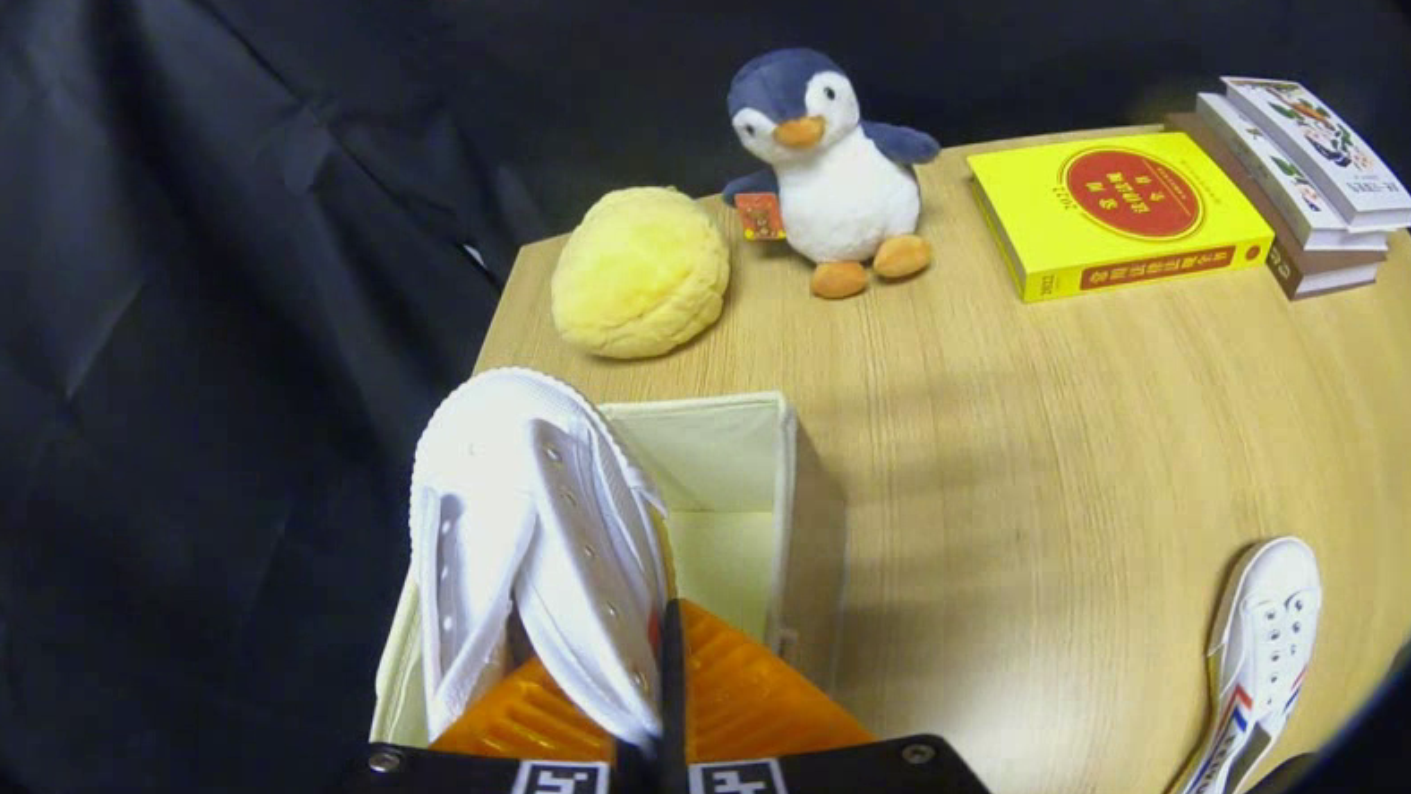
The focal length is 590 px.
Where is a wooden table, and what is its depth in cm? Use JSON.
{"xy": [1057, 450], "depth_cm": 31.5}
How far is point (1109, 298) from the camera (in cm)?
35.3
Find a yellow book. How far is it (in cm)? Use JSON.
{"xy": [1114, 212], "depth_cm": 35.3}
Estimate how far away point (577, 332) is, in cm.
49.6
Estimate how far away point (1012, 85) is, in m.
0.493
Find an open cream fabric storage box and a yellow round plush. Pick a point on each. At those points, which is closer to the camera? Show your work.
Open cream fabric storage box: pixel (738, 486), depth ≈ 33.8 cm
Yellow round plush: pixel (641, 269), depth ≈ 45.1 cm
Depths: 33.8 < 45.1
Closer: open cream fabric storage box
